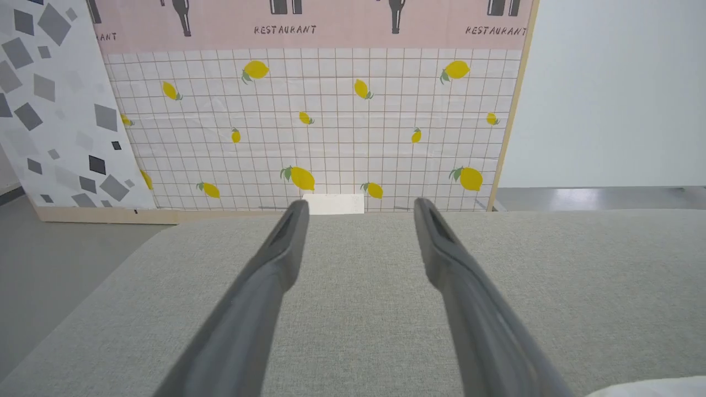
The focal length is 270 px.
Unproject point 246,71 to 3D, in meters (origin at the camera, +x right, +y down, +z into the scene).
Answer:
(-0.303, -0.344, 0.794)

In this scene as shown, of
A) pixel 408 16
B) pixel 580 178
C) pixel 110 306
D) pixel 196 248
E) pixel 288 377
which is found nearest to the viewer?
pixel 288 377

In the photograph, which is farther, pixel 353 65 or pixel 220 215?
pixel 220 215

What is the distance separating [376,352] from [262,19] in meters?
0.827

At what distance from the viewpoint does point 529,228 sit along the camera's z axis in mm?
399

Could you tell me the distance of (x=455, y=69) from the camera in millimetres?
780

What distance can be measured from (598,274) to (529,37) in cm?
71.6

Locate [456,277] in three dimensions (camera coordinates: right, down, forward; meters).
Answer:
(0.031, 0.026, 0.078)

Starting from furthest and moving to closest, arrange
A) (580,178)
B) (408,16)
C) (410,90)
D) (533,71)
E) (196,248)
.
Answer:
(580,178) → (533,71) → (410,90) → (408,16) → (196,248)

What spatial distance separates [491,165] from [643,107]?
684 millimetres

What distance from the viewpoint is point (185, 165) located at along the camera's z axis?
93.5cm

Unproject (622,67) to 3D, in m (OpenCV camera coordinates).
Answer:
(0.970, -0.430, 0.906)

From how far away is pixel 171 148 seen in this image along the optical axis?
0.907 metres

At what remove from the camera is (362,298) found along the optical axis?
0.286 meters

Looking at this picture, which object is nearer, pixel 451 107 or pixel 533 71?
pixel 451 107

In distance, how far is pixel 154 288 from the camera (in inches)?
12.54

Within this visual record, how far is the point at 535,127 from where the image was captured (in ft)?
3.327

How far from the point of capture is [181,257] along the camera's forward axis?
36.9 centimetres

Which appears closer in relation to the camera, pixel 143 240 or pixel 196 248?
pixel 196 248

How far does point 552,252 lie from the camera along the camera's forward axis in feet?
1.122

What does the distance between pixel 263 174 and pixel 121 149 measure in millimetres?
493

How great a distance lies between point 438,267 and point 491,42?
873 millimetres

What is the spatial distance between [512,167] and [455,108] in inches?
17.94
